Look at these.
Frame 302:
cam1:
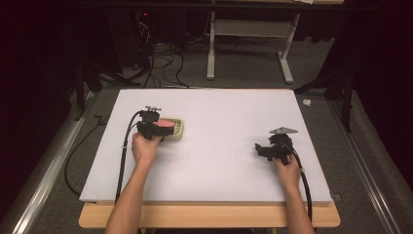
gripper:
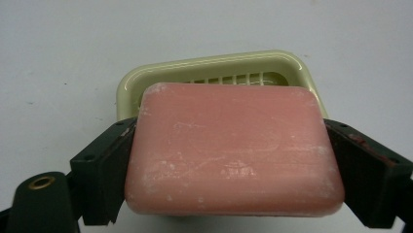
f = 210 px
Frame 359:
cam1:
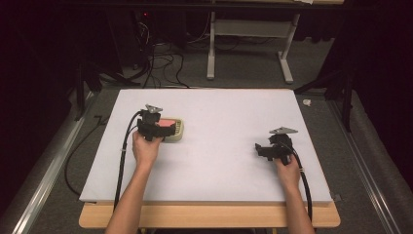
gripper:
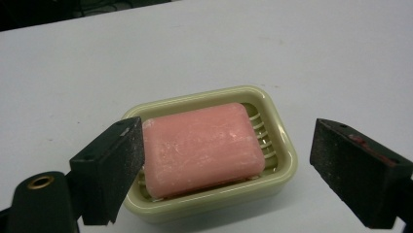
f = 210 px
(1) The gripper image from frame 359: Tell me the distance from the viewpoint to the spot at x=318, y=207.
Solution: Seen from the camera, the spot at x=318, y=207 lies at a depth of 15.9 centimeters.
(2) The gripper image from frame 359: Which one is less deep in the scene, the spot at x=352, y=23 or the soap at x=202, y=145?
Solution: Of the soap at x=202, y=145 and the spot at x=352, y=23, the one nearer the lens is the soap at x=202, y=145.
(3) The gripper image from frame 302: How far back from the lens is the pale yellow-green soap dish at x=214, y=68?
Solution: Measured from the camera, the pale yellow-green soap dish at x=214, y=68 is 13.8 centimeters away.
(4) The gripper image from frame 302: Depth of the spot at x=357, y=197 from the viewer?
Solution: The distance between the lens and the spot at x=357, y=197 is 7.0 centimeters.
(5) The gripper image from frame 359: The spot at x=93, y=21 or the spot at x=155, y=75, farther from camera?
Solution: Measured from the camera, the farther of the spot at x=93, y=21 and the spot at x=155, y=75 is the spot at x=93, y=21.
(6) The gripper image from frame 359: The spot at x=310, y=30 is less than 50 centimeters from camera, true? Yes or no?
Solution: Yes.
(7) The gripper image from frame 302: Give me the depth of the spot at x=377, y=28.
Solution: The spot at x=377, y=28 lies at roughly 20.0 centimeters from the camera.
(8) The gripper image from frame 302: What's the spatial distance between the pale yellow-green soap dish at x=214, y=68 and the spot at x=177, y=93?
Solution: Measured point to point, the pale yellow-green soap dish at x=214, y=68 and the spot at x=177, y=93 are 6.0 centimeters apart.
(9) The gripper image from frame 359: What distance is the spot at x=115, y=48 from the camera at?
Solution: The camera is separated from the spot at x=115, y=48 by 24.8 centimeters.
